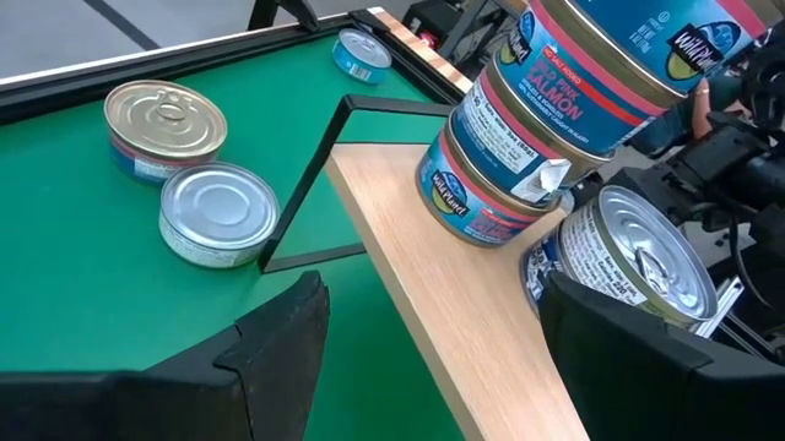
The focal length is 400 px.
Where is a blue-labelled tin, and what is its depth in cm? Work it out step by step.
Position in the image: (595, 112)
Endpoints: (509, 34), (628, 136)
Span in the image = √((628 − 509)² + (136 − 34)²) = 157 px
Physical span ≈ 7.5 cm
Distance = focal length × physical span ÷ span in the image = 400 × 7.5 ÷ 157 = 19.1 cm
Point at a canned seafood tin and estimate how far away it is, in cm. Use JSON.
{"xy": [218, 202], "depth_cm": 31.2}
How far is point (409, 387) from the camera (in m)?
0.334
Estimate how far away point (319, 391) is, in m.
0.295
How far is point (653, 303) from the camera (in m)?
0.193
